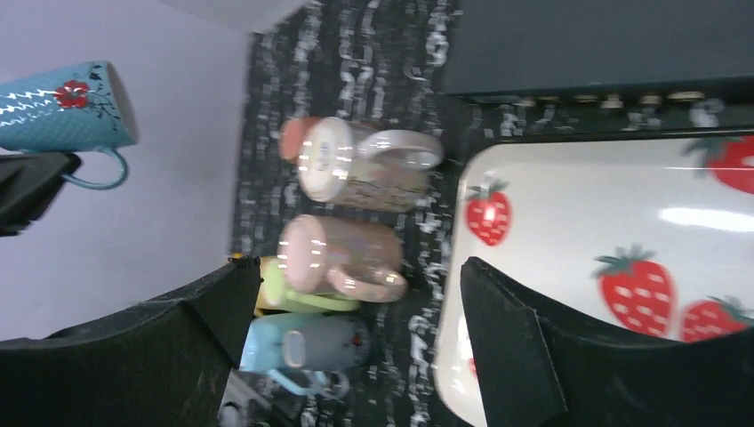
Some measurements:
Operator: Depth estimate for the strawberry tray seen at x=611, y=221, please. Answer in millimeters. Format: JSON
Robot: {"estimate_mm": 289}
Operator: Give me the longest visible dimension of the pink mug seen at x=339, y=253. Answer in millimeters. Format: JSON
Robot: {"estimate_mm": 139}
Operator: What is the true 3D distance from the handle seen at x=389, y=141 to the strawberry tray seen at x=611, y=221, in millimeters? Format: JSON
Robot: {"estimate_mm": 191}
